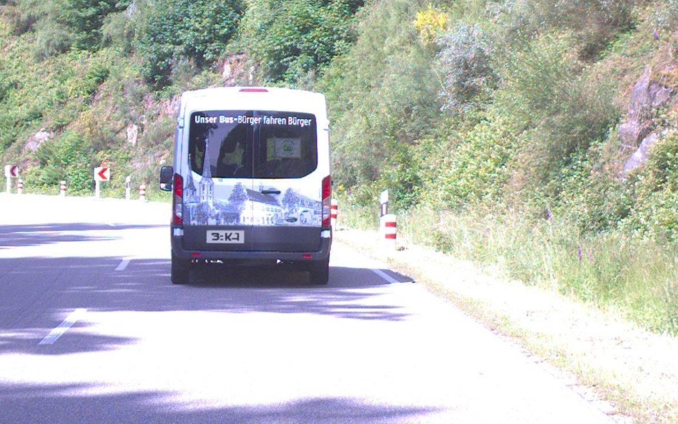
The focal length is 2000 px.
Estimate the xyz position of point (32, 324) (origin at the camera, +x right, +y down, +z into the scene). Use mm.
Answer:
(-2867, 1046, 18726)

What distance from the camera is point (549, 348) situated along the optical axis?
16643mm

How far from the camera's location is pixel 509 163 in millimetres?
43495

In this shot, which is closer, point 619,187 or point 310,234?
point 310,234

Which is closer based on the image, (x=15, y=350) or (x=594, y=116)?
(x=15, y=350)

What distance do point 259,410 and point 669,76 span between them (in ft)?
66.7

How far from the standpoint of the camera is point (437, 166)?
54555 mm

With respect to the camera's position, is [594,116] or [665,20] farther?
[665,20]

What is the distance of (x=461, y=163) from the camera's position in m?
50.7

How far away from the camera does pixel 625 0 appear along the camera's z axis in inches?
1494

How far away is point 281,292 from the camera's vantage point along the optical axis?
2353 centimetres

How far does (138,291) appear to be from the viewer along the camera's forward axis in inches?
928

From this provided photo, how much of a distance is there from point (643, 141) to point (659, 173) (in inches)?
79.9

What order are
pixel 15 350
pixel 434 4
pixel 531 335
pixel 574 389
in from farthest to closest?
pixel 434 4, pixel 531 335, pixel 15 350, pixel 574 389

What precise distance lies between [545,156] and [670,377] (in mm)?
24905

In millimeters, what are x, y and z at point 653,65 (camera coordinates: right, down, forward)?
(5596, -2599, 35718)

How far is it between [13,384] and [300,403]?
2.18 metres

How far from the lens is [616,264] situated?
2495 cm

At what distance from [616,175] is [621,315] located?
12910 mm

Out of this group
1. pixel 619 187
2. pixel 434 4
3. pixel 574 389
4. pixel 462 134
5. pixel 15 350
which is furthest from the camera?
pixel 434 4

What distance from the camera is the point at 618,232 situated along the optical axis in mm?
28941

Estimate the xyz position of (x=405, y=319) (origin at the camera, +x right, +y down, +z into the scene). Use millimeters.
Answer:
(653, 1051, 19700)

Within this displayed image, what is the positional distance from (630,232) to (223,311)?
8.15 metres
